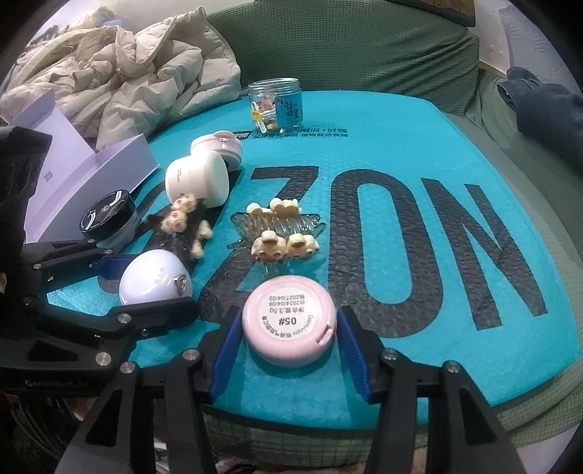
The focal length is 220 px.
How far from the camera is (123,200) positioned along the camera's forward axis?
0.17 m

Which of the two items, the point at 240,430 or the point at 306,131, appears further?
the point at 306,131

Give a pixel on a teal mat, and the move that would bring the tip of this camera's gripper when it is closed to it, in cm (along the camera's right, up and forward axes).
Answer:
(419, 153), offset (16.7, 16.3, 10.6)

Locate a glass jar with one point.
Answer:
(276, 106)

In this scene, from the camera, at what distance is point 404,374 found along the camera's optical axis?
2.37 inches

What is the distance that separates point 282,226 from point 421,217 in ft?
0.41

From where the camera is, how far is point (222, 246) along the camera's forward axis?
0.556 feet

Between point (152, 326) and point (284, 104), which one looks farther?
point (284, 104)

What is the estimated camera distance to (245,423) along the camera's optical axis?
100mm

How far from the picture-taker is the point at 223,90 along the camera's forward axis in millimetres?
438

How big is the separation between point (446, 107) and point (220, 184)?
69.4 cm

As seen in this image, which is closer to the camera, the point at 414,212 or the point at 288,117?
the point at 414,212

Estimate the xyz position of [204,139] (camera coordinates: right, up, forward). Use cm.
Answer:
(-8.3, 10.9, 18.7)

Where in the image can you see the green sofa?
(328,47)

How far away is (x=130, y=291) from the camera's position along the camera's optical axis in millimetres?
106

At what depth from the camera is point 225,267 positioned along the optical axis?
0.512 ft

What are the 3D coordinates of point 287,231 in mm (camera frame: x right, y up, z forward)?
(-1, 12, 129)

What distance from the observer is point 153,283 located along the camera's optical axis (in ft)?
0.35

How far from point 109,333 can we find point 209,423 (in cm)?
8.5

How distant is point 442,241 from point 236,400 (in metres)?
0.18
